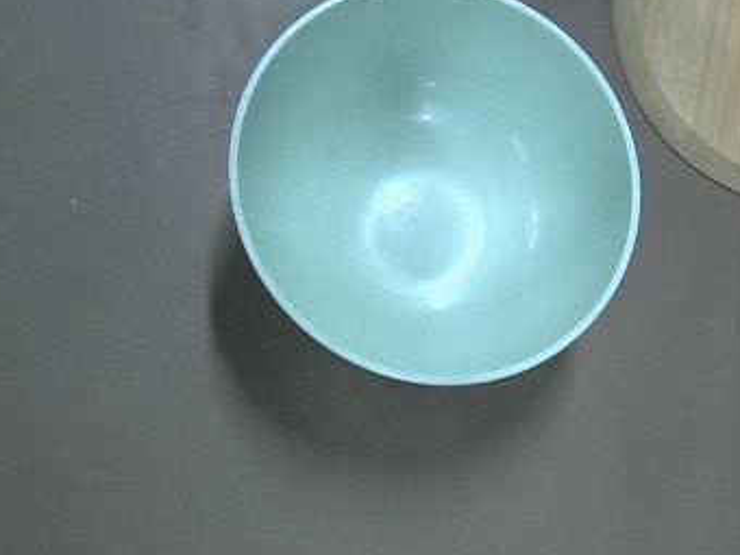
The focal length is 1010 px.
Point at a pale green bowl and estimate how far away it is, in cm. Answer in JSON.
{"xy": [436, 177], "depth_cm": 36.8}
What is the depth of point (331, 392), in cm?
36.2
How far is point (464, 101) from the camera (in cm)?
36.1
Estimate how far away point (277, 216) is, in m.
0.335
